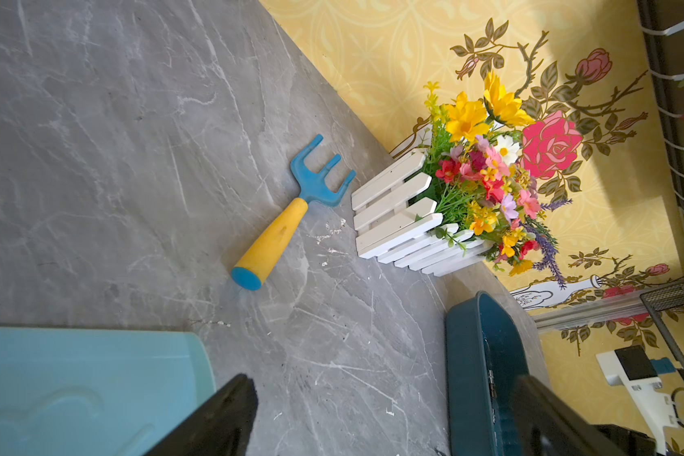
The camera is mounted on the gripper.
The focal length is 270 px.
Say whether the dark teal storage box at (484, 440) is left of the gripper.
No
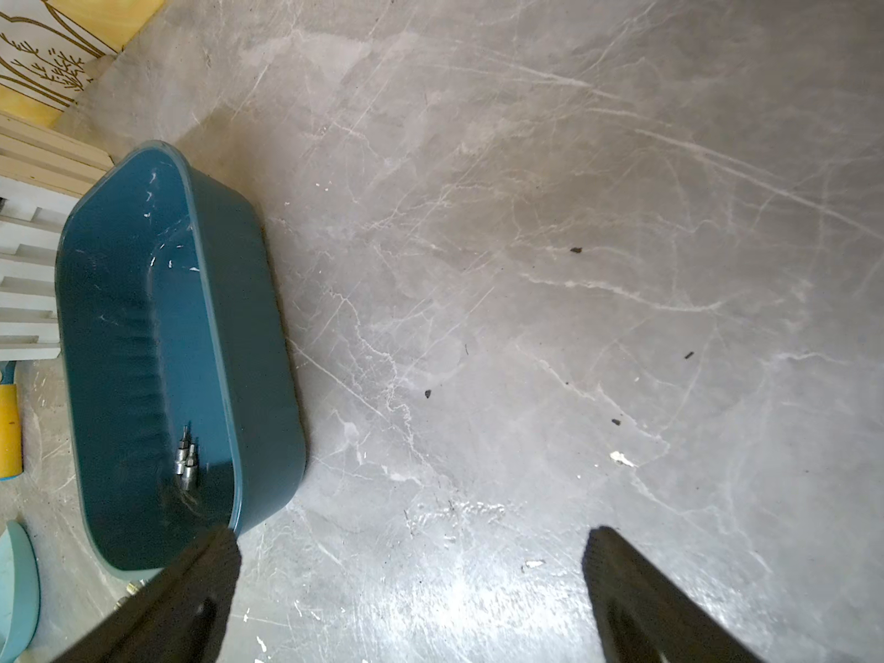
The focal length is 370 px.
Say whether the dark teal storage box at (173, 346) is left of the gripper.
Yes
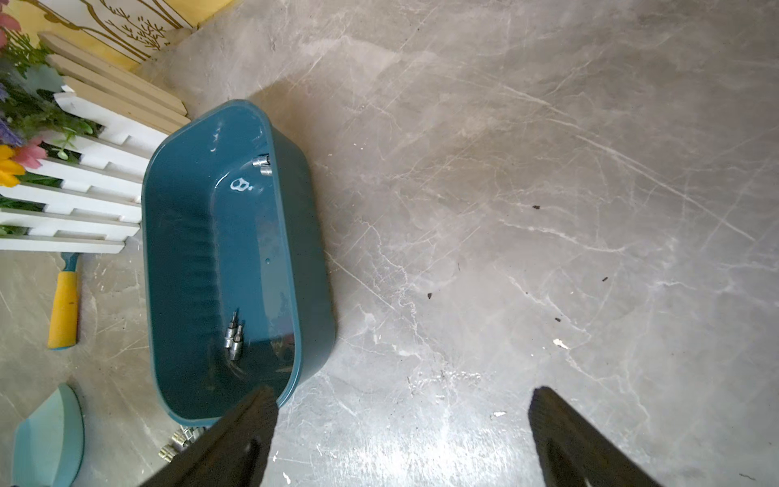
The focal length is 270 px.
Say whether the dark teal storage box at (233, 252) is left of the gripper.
Yes
